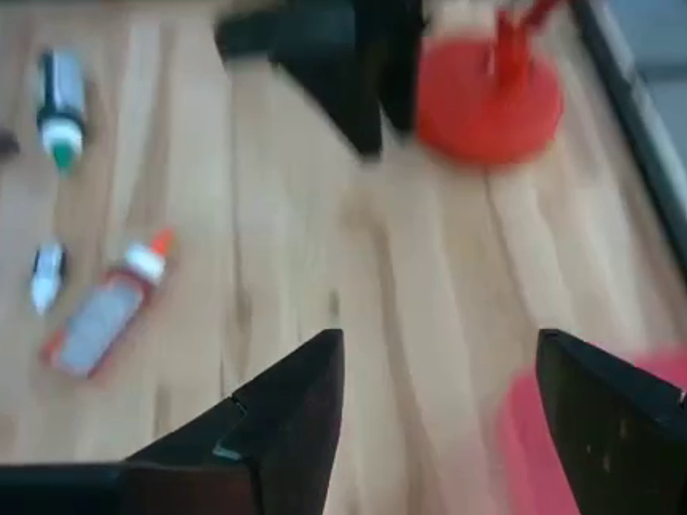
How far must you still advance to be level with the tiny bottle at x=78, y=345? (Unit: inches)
7.8in
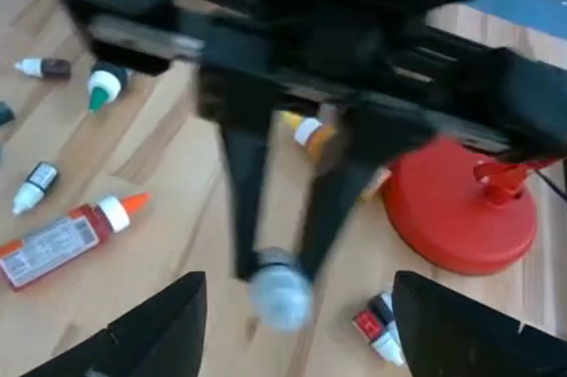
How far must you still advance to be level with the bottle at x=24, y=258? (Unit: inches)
7.0in
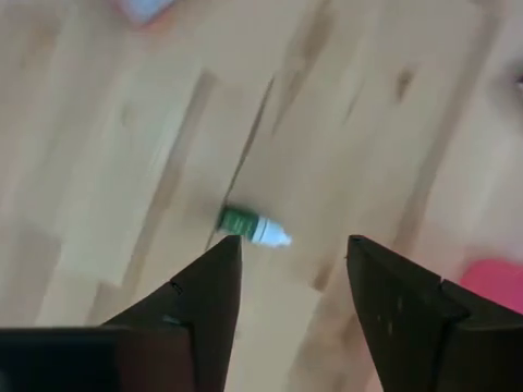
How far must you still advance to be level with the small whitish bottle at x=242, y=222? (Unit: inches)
4.1in
